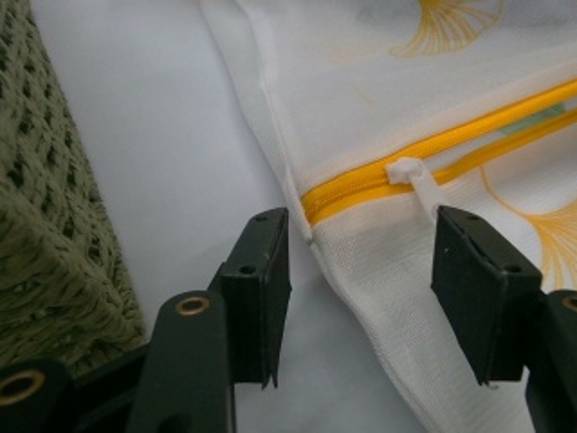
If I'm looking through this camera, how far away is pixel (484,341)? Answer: 6.8 cm
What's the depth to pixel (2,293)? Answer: 7.5 cm
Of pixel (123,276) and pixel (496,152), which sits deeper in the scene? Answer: pixel (496,152)
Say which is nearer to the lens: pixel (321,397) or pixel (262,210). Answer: pixel (321,397)
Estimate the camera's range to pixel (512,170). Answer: 14.0 cm
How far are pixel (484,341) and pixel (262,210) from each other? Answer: 8.9 cm
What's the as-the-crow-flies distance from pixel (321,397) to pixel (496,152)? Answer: 11.0 cm
